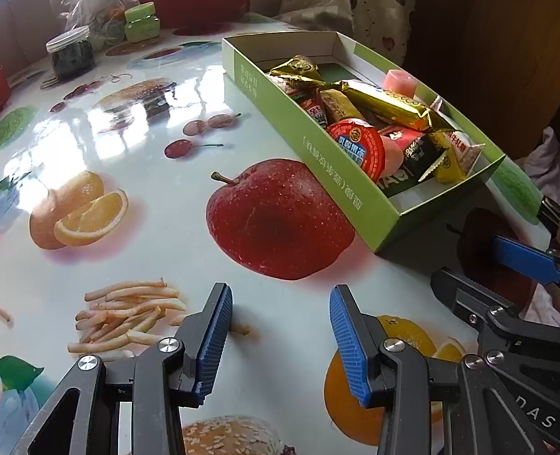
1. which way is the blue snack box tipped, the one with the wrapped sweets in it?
The box with the sweets is green, not blue.
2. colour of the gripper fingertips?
Blue and black
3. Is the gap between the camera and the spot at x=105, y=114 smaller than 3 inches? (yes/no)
no
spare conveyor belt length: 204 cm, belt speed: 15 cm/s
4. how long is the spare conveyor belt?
The spare conveyor belt is 204 cm long.
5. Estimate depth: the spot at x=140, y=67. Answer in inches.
10.5 inches
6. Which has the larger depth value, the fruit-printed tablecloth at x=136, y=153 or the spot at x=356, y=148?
the fruit-printed tablecloth
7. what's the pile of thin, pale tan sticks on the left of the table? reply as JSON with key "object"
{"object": "pile of stick-shaped snacks"}
